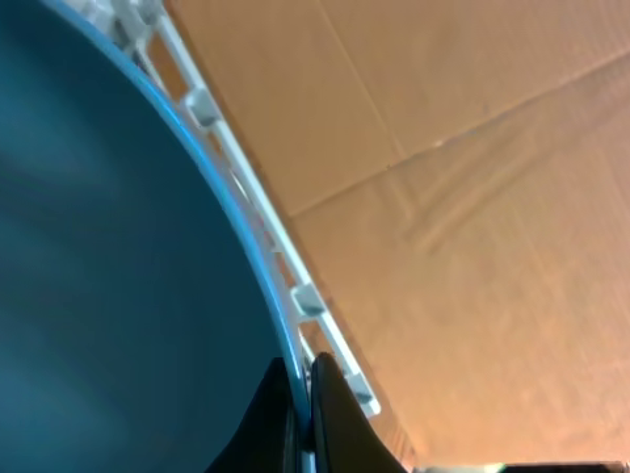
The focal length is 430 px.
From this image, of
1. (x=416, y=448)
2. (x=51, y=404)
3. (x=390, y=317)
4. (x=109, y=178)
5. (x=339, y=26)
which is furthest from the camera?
(x=416, y=448)

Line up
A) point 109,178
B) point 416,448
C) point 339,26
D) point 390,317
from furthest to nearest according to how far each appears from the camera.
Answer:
point 416,448 > point 390,317 > point 339,26 > point 109,178

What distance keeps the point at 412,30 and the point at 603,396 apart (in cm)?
42.8

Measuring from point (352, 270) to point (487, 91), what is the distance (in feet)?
0.833

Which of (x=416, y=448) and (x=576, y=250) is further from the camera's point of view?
(x=416, y=448)

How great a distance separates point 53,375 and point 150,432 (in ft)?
0.132

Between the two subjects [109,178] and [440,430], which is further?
[440,430]

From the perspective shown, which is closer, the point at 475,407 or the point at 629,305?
the point at 629,305

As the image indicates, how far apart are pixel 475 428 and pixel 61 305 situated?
0.551m

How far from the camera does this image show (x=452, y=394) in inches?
21.49

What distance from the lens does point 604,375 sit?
452 mm

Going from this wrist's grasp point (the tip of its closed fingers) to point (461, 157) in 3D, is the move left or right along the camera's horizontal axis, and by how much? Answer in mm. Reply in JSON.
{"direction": "right", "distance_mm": 150}

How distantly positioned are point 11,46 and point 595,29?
1.326 ft

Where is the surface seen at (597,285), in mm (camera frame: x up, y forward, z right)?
(-48, 421, 276)

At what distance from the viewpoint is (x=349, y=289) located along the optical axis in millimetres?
555

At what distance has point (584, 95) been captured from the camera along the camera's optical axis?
36.6 centimetres

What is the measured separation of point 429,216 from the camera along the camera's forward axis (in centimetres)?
47.0

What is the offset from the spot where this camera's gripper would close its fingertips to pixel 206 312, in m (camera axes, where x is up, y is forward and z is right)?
(0.011, 0.033, -0.030)

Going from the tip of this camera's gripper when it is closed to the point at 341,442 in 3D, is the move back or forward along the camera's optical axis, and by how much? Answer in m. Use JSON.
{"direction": "back", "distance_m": 0.033}

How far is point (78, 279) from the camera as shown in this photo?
137 mm

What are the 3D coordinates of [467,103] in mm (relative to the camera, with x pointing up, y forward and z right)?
(127, 408, 145)

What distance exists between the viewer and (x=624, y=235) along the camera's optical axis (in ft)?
1.295

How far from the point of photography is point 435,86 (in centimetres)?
41.6

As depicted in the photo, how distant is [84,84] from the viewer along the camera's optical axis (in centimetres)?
11.2

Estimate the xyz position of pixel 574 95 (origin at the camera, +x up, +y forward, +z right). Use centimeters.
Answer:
(12.1, 37.0, 22.3)

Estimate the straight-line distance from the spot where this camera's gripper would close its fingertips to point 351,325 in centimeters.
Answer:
49.1

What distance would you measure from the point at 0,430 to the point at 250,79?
0.438 m
